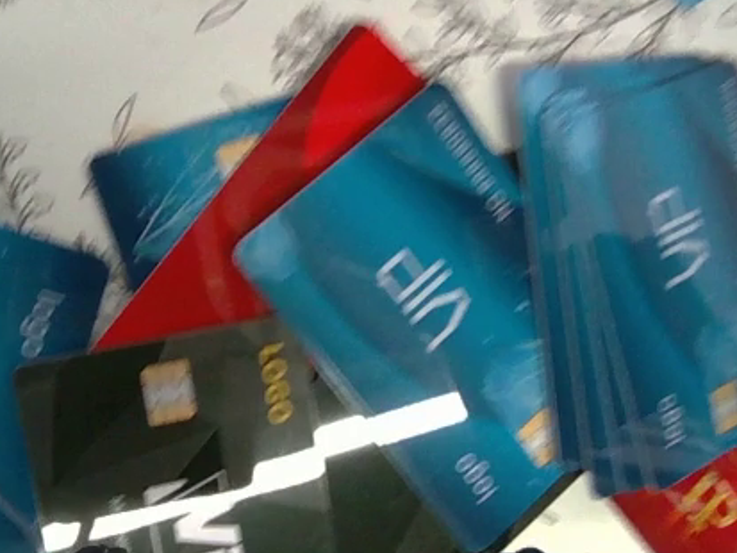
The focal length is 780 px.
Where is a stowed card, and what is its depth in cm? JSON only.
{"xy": [384, 263], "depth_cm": 15.2}
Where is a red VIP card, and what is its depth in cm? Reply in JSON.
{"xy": [700, 518], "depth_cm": 18.6}
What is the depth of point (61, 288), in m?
0.138
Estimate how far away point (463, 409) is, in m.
0.160
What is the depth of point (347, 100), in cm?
14.9
